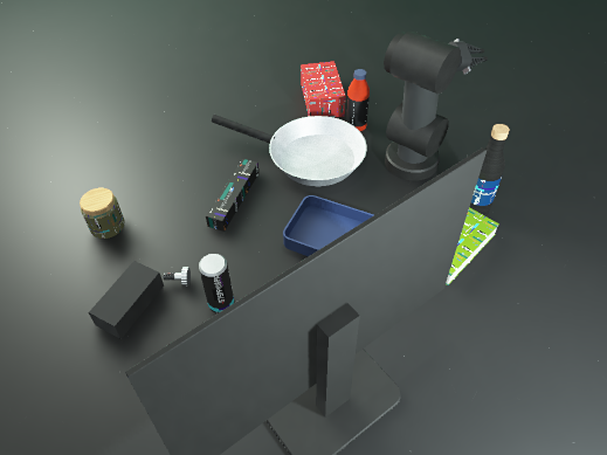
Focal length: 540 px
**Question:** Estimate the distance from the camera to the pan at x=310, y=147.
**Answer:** 1.39 m

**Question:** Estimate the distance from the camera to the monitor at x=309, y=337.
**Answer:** 0.76 m

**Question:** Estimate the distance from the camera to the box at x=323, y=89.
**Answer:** 1.45 m

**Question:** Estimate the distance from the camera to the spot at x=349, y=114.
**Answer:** 1.41 m

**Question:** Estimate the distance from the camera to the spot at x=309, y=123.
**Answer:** 1.42 m

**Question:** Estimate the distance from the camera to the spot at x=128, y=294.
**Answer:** 1.05 m

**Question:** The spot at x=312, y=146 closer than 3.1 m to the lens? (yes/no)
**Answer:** yes

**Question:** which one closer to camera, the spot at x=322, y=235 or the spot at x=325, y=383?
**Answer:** the spot at x=325, y=383

